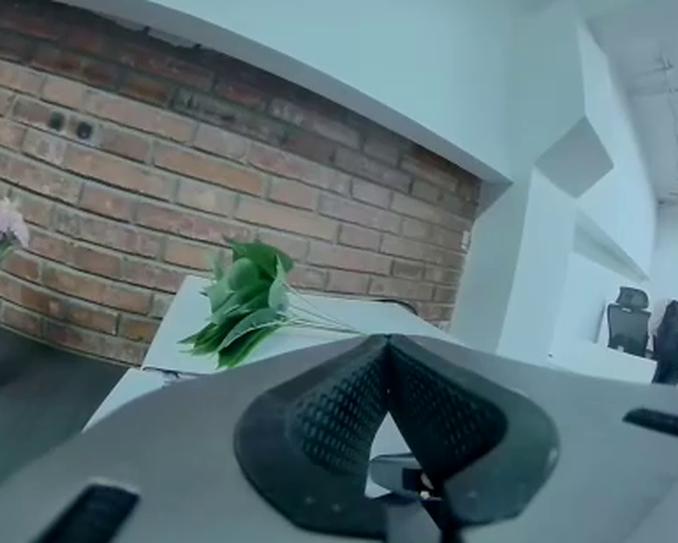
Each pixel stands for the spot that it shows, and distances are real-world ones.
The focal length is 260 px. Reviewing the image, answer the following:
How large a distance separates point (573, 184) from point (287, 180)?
96.4cm

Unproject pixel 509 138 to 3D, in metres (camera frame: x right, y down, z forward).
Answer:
(0.512, -0.386, 0.624)

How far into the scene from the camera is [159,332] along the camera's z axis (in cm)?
25.4

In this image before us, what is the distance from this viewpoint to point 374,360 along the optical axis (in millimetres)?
102

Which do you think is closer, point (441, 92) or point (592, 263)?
point (441, 92)

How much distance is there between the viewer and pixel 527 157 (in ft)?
2.037

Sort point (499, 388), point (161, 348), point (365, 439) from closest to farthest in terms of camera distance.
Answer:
1. point (499, 388)
2. point (365, 439)
3. point (161, 348)

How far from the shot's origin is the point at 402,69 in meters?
0.447

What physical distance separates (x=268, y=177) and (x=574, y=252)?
5.812 feet

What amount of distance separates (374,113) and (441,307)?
2.035ft

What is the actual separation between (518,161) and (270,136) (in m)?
0.719

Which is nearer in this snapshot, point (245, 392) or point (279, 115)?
point (245, 392)

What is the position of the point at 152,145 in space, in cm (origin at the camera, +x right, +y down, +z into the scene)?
(-37.3, -22.1, 43.8)

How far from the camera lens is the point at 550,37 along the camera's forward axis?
0.489 metres

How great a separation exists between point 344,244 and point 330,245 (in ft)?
0.119

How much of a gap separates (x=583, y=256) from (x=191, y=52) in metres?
2.215

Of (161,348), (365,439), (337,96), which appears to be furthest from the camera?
(337,96)

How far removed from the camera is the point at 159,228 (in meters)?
0.485

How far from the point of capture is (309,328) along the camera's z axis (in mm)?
361

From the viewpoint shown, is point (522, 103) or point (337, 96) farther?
point (522, 103)

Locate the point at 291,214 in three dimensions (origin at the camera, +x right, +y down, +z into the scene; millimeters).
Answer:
(-107, -123, 579)

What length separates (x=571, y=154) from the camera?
57.0 cm

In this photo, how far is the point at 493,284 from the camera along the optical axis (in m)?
0.727
